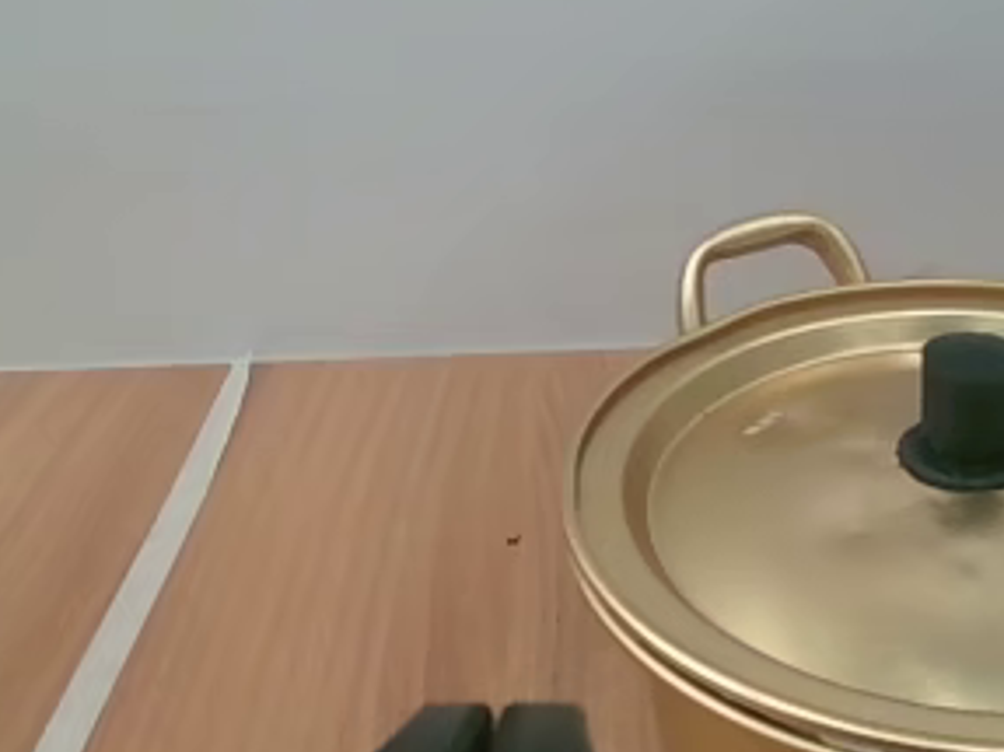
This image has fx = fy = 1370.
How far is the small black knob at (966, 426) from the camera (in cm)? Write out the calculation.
Physical size ≈ 3.1 cm
Opposite edges: (964, 492), (969, 334)
Apparent size = √((969 - 964)² + (492 - 334)²) = 158 px
Distance = focal length × physical size / apparent size = 1370 × 3.1 / 158 = 26.9 cm
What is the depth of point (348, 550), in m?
0.396
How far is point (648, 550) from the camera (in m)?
0.273
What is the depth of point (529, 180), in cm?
46.6
